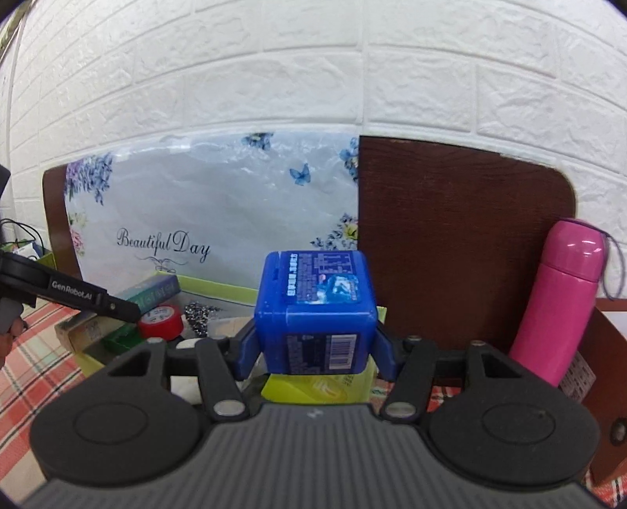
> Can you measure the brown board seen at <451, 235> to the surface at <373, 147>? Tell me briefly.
roughly 100 mm
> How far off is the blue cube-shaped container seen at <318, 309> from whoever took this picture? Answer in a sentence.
It's about 113 mm away.
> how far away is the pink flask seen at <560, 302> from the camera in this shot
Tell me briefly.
Estimated at 165 mm.
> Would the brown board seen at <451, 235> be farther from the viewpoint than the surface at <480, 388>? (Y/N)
Y.
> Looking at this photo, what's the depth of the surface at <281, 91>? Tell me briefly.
About 249 mm from the camera.
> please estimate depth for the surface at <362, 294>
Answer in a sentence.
I'd estimate 120 mm.
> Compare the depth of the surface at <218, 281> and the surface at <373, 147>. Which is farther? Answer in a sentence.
The surface at <218, 281> is more distant.
